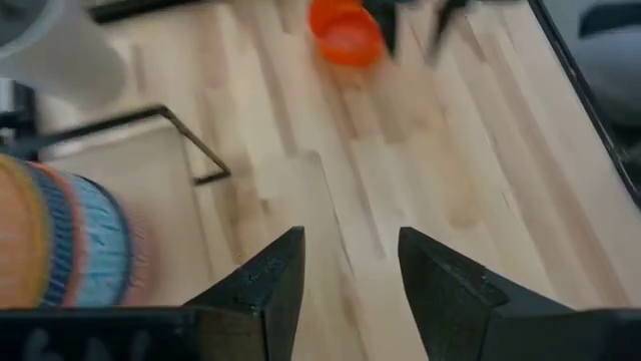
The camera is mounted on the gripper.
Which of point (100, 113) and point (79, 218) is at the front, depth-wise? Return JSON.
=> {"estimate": "point (79, 218)"}
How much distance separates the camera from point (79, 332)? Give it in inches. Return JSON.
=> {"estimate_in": 1.4}
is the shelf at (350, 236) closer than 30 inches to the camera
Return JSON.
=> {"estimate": true}
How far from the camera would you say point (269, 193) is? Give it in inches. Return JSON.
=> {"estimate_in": 16.3}
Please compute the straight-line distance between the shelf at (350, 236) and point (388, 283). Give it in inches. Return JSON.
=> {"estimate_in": 2.8}
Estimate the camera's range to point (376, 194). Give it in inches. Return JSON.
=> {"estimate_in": 16.2}
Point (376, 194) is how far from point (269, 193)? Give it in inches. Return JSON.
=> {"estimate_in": 5.3}
